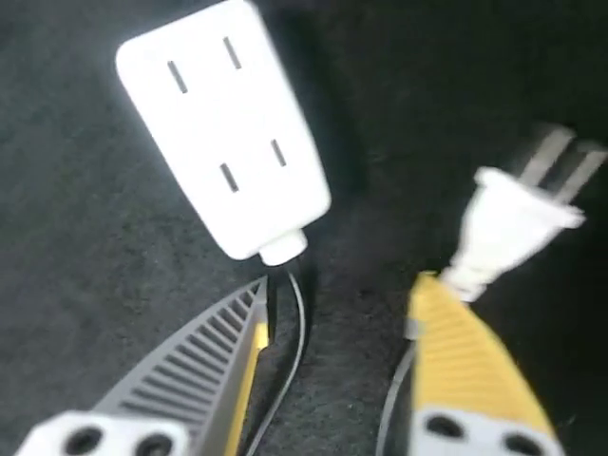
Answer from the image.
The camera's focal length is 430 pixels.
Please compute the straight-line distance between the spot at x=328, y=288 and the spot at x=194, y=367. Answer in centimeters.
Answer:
Around 4.9 centimeters.
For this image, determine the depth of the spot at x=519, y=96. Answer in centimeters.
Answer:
Around 10.6 centimeters.
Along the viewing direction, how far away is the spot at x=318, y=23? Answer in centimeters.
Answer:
Around 10.2 centimeters.
